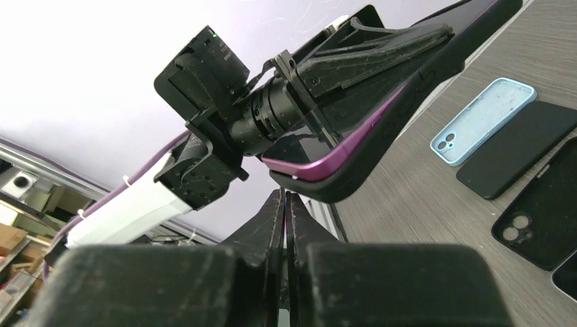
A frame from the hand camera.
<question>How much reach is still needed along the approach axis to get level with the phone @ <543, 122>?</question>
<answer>About 19.9 cm.</answer>
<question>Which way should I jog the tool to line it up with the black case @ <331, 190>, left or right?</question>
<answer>Right.</answer>
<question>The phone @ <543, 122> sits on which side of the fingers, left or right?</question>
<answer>Right.</answer>
